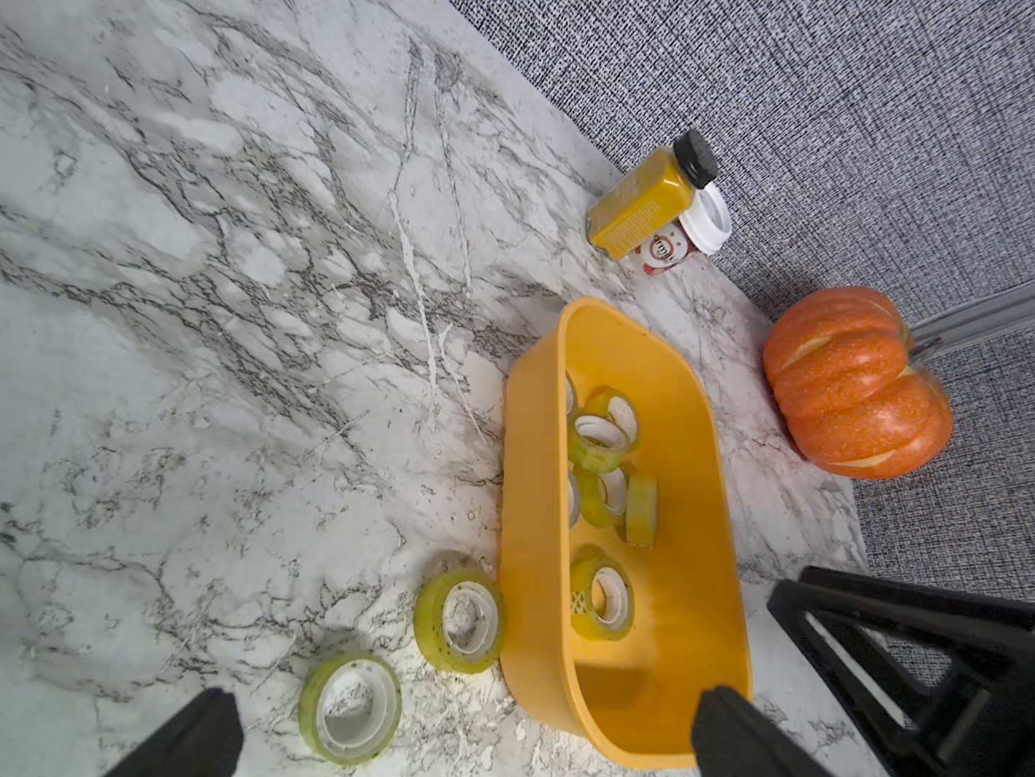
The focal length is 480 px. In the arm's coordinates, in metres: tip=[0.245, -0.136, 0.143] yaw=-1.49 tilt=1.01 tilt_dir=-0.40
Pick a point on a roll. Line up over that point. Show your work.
Roll: at (350, 695)
Spot straight below the gripper: (264, 673)
Error right in the image ≈ 0.038 m
Error up in the image ≈ -0.009 m
Image right, in the arm's axes = (cos(yaw), sin(yaw)) = (cos(-1.49), sin(-1.49)) = (0.081, -0.997)
Image up, in the arm's axes = (-sin(yaw), cos(yaw)) = (0.997, 0.081)
Move = error right × image right + error up × image up = 0.038 × (0.081, -0.997) + (-0.009) × (0.997, 0.081) = (-0.006, -0.039) m
Goal = tip + move = (0.245, -0.136) + (-0.006, -0.039) = (0.239, -0.175) m
Distance to move = √((-0.006)² + (-0.039)²) = 0.039 m
Lined up already (within 0.02 m)? 0.039 ≥ 0.02, so no
